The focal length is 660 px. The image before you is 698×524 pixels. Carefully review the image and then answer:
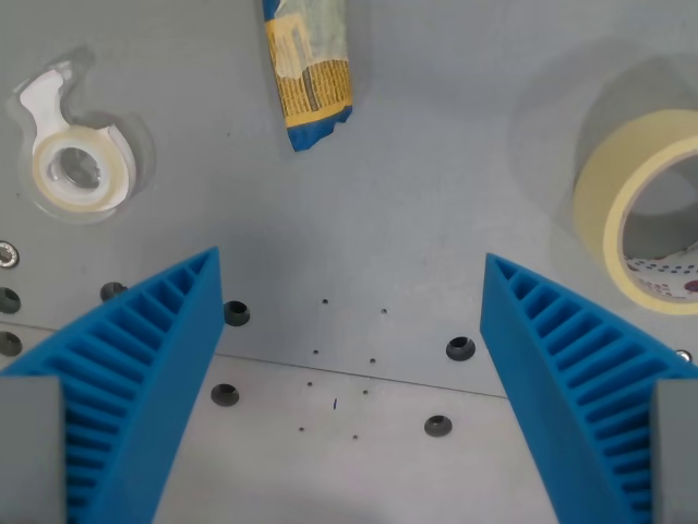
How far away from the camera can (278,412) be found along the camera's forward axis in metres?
0.43

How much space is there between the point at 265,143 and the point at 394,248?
0.09m

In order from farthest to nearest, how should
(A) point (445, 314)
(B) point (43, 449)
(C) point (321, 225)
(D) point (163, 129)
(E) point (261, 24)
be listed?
(A) point (445, 314) > (C) point (321, 225) > (D) point (163, 129) > (E) point (261, 24) > (B) point (43, 449)

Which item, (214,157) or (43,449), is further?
(214,157)

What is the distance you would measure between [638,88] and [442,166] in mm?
106

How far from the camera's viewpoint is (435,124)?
1.149ft

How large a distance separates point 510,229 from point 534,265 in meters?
0.03

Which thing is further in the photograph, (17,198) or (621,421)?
(17,198)

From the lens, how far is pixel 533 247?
0.38 meters

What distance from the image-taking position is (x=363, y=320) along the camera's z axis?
1.320 feet

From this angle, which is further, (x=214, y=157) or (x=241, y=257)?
(x=241, y=257)

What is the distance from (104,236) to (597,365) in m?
0.33

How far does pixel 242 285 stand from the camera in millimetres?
392

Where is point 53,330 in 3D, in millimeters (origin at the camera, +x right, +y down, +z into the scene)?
(-183, 38, 407)

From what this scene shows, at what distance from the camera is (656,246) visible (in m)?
0.38

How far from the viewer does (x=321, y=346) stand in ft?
1.35

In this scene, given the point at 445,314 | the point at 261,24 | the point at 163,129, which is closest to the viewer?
the point at 261,24

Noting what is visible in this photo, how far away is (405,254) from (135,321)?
0.907 feet

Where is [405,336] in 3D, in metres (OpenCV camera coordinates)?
(0.032, 0.042, 0.407)

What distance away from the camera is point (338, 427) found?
436mm

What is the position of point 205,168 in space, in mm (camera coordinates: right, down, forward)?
(-80, -55, 361)

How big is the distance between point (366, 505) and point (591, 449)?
0.39 metres

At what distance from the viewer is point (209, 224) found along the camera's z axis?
0.38 m
